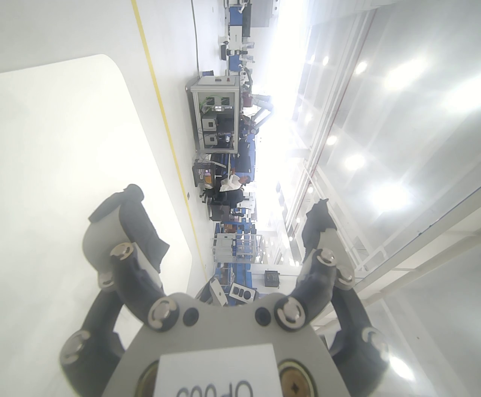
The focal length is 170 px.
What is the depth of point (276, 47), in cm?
607.5
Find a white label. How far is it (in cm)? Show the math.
Location: (246, 371)
Edges: (158, 370), (277, 370)
Size in the image = 277 - 158 = 119 px
Physical size ≈ 3.7 cm
Distance from the camera = focal length × physical size / size in the image = 170 × 3.7 / 119 = 5.3 cm
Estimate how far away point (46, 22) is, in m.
0.754
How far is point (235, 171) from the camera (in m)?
3.758
